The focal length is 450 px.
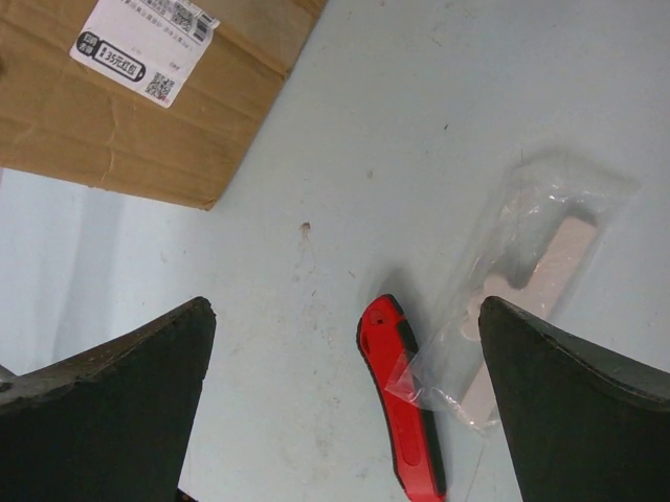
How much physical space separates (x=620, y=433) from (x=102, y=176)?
1.109ft

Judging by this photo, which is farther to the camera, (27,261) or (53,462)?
(27,261)

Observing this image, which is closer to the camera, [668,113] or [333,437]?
[668,113]

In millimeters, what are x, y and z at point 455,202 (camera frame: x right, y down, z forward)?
(85, -34, 313)

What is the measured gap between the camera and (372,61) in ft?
1.154

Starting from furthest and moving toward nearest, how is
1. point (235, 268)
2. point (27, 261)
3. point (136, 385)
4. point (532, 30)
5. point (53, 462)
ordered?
point (27, 261) > point (235, 268) > point (532, 30) > point (136, 385) > point (53, 462)

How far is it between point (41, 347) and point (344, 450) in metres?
0.419

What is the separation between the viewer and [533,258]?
0.286m

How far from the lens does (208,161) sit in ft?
1.255

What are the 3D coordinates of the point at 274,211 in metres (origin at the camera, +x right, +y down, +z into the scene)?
(-0.051, -0.034, 0.389)

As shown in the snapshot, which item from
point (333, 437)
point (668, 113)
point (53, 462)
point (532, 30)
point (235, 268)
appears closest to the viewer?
point (53, 462)

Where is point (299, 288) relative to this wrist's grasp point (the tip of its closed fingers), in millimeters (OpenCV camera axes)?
(-32, 12, 223)

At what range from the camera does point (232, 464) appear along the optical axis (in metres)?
0.397

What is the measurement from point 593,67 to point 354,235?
0.194 metres

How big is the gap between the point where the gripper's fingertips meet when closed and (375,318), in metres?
0.169

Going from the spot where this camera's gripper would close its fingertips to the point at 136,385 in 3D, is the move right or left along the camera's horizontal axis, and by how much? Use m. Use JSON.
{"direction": "left", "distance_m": 0.046}

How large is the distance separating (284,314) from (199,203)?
0.126 meters

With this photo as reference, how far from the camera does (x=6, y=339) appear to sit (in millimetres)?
591

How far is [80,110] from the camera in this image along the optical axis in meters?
0.285

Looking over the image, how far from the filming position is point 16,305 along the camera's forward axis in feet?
1.916

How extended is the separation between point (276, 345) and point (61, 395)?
12.24 inches

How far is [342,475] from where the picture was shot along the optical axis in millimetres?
343

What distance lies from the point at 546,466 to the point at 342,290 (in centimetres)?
25.8

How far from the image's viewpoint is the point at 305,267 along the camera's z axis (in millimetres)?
371

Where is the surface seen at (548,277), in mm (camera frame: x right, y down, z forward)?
(135, 17, 281)

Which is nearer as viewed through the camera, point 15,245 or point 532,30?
point 532,30

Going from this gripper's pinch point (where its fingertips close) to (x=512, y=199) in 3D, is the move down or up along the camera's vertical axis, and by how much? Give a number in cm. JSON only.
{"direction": "up", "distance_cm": 5.2}
